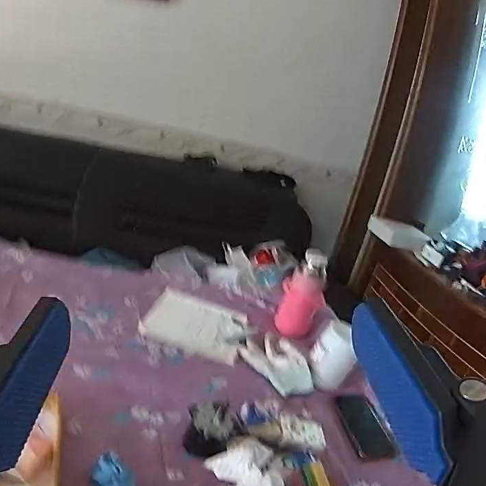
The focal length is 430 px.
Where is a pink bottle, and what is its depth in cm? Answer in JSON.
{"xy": [297, 306], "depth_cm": 84.4}
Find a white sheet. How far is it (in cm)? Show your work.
Location: (190, 317)
Edge pixels: (149, 309), (241, 342)
Span in pixels = √((241 - 149)² + (342 - 309)²) = 98 px
Actual span ≈ 19.4 cm
Depth = focal length · actual span / span in pixels = 430 · 19.4 / 98 = 85.1 cm
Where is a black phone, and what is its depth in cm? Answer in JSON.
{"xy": [364, 427], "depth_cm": 59.4}
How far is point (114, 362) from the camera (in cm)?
64.2
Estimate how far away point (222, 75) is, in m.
1.952
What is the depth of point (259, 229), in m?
1.895
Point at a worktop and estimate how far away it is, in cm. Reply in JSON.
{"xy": [104, 337], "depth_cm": 69.7}
